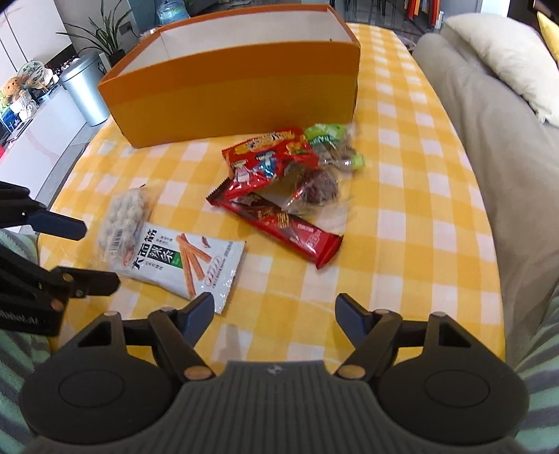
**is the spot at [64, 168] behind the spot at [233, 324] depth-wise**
yes

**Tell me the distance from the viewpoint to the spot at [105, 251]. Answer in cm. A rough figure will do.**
approx. 22cm

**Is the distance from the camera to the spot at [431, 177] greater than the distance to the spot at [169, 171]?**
no

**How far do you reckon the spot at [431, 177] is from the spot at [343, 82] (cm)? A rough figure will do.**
approx. 14cm

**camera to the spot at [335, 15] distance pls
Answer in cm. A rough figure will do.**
approx. 26cm

